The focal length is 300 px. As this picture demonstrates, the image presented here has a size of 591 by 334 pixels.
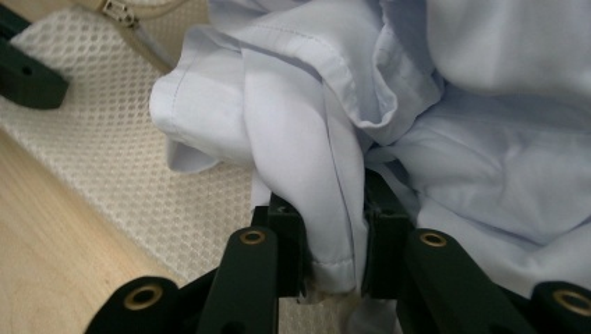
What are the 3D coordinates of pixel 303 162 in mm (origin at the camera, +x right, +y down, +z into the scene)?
(2, -1, 80)

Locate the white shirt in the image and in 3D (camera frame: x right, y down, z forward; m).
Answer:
[446,131], at (0.047, -0.011, 0.094)

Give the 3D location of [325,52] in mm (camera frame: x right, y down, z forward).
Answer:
(8, -30, 78)

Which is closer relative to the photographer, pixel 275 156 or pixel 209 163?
pixel 275 156

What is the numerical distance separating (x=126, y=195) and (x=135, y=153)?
0.078 feet

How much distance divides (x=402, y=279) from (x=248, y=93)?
2.45 inches

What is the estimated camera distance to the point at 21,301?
0.114 meters

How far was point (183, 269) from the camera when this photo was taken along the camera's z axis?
0.093m

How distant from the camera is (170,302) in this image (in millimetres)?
53

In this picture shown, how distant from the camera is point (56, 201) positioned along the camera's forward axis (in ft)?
0.437

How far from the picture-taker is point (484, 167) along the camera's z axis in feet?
0.290

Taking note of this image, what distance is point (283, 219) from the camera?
7.3 cm

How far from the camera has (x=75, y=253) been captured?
121 millimetres

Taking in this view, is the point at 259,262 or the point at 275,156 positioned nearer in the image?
the point at 259,262

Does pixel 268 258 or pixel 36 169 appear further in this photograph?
pixel 36 169

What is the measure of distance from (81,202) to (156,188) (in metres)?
0.045

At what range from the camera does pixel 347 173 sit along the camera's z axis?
8.0 cm

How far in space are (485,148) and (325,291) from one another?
0.063 meters
